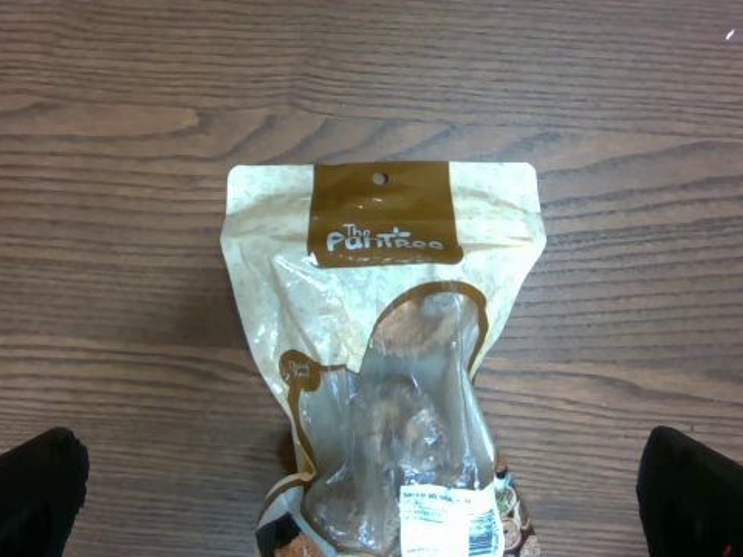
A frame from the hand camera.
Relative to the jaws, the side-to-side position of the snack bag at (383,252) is 15 millimetres right.
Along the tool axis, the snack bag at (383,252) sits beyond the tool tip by 139 millimetres.
